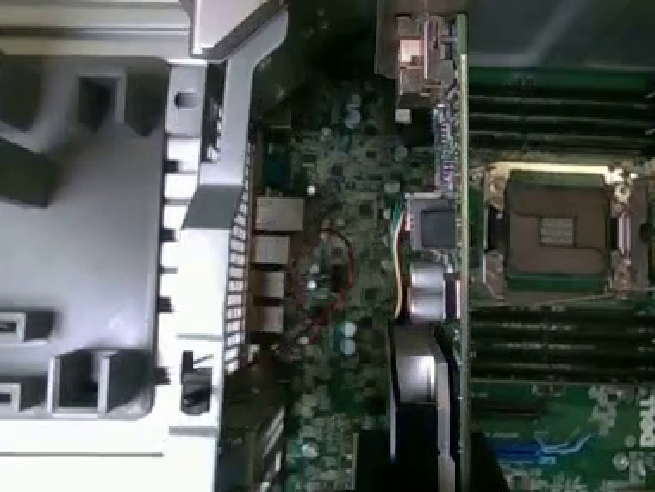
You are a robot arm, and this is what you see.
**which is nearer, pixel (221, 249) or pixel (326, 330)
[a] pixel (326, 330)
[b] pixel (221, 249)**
[b]

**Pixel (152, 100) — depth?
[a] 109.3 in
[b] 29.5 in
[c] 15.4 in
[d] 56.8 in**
[c]

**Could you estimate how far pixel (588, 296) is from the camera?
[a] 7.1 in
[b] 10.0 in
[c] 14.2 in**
[c]

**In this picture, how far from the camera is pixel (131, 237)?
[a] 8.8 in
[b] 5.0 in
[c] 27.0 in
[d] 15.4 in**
[d]

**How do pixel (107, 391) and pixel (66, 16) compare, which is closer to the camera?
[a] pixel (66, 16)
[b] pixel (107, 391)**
[b]

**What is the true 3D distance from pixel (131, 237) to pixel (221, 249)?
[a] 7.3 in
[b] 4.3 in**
[a]

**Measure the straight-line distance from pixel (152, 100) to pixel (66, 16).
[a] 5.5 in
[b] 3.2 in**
[b]

